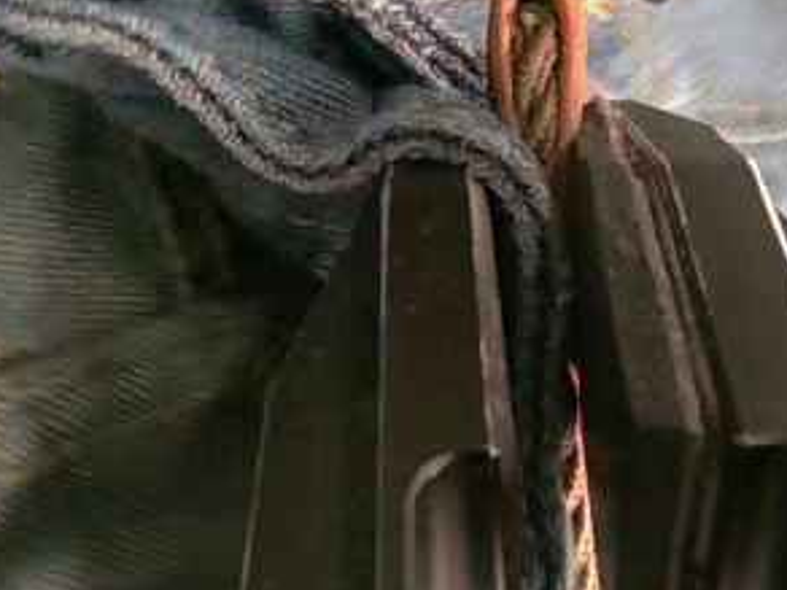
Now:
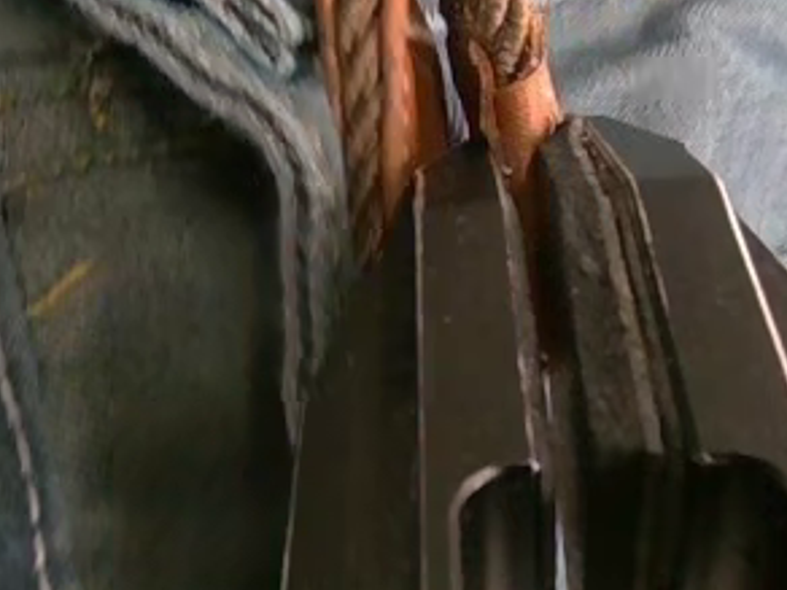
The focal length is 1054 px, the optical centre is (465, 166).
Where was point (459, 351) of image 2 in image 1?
on the gripper
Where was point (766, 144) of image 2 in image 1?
hidden
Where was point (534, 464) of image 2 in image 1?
on the gripper
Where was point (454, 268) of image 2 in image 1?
on the gripper
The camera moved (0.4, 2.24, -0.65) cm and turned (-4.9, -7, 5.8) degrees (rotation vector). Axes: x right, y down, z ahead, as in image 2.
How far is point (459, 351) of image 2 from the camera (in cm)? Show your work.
Same point in image 1: it moves with the camera, so can't triangulate
Depth ~ 6.6 cm
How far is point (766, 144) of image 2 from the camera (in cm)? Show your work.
Same point in image 1: hidden, so can't triangulate
Depth ~ 21.2 cm
